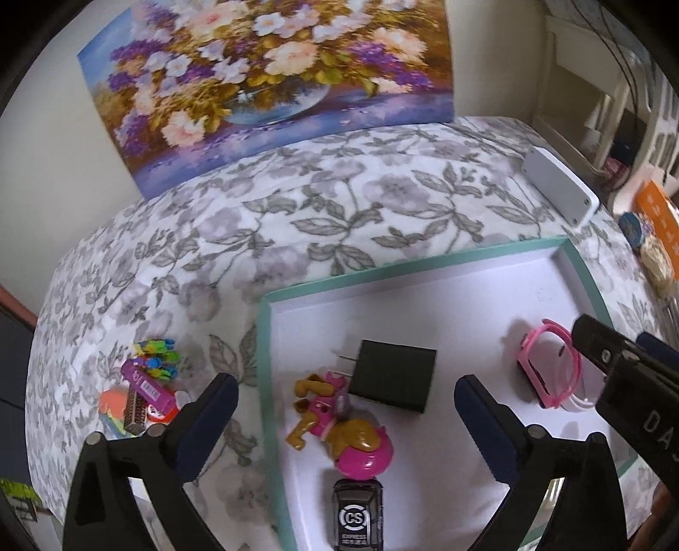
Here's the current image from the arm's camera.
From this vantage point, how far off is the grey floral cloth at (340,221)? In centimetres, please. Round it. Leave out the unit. 25
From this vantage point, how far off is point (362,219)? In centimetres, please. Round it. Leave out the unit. 25
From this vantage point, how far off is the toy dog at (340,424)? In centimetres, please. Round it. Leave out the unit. 14
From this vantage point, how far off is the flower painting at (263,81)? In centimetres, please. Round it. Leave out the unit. 26
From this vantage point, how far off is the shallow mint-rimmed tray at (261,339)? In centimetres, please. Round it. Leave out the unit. 18
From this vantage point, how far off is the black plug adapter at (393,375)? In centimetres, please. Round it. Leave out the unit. 15
